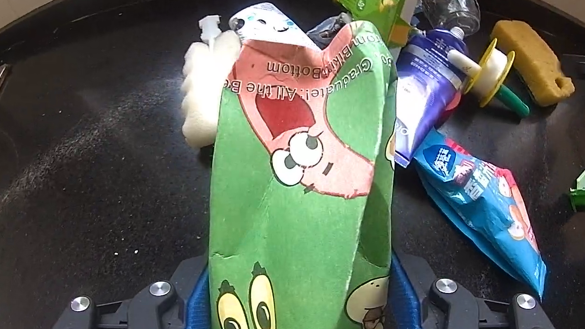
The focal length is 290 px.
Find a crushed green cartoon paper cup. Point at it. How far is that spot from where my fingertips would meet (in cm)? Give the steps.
Where the fingertips would meet: pixel (299, 235), depth ≈ 13.1 cm
Crushed green cartoon paper cup: pixel (299, 193), depth ≈ 7.9 cm
Forward = object depth − fingertip depth = 7.9 − 13.1 = -5.2 cm
Right of the fingertips ≈ 0.0 cm
Down from the fingertips ≈ -2.6 cm
Distance = √(forward² + right² + down²) = √((-5.2)² + 0.0² + (-2.6)²) = 5.8 cm
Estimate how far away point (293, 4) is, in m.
0.25
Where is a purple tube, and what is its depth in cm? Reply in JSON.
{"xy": [425, 89], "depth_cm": 17.3}
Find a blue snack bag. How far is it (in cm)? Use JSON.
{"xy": [486, 211], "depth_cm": 14.2}
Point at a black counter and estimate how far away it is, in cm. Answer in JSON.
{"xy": [64, 183], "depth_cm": 17.4}
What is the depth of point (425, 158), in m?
0.16
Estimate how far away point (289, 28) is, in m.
0.19
